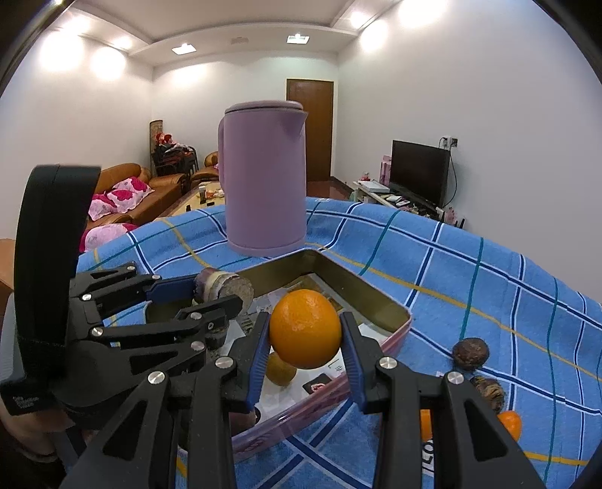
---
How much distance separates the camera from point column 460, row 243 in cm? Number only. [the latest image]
29.0
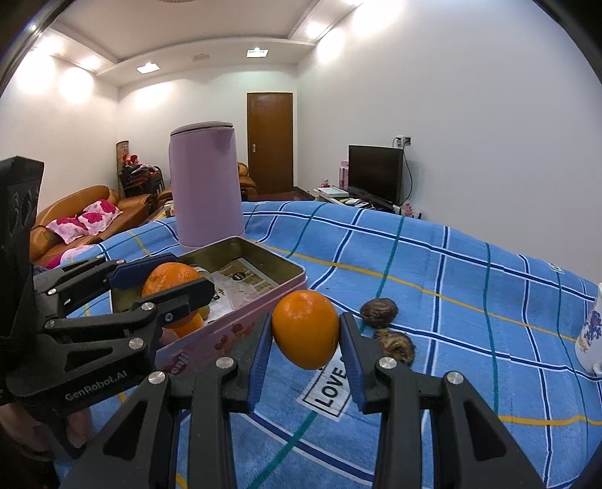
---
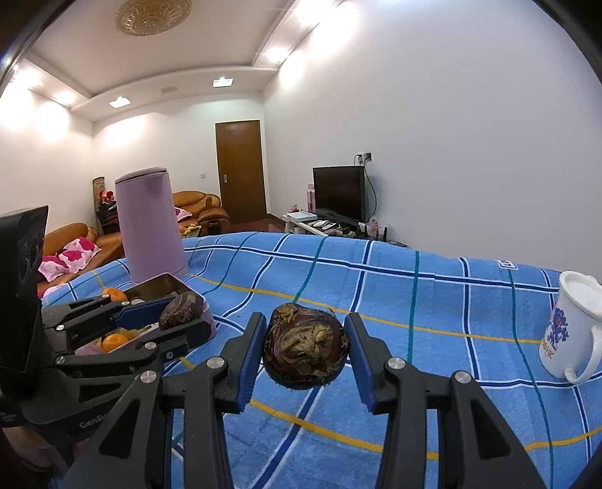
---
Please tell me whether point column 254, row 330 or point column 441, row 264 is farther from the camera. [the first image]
point column 441, row 264
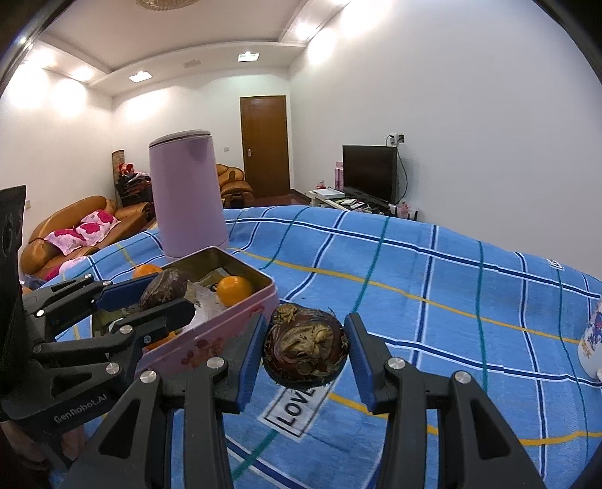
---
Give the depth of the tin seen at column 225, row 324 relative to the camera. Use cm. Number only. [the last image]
18.5
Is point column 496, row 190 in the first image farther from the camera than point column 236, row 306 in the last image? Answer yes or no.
yes
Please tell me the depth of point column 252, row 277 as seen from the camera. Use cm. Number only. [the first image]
24.0
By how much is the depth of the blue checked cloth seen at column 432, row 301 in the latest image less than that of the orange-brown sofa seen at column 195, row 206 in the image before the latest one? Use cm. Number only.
323.1
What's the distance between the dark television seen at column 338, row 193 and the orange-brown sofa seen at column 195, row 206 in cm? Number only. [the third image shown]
263.2
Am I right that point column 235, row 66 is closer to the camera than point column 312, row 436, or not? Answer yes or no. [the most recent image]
no
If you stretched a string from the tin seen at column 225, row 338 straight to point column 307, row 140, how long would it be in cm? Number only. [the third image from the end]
386.3
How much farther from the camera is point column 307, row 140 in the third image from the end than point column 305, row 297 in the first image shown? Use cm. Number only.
335.0
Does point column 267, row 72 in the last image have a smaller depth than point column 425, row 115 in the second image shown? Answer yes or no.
no
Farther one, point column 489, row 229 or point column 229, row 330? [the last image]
point column 489, row 229
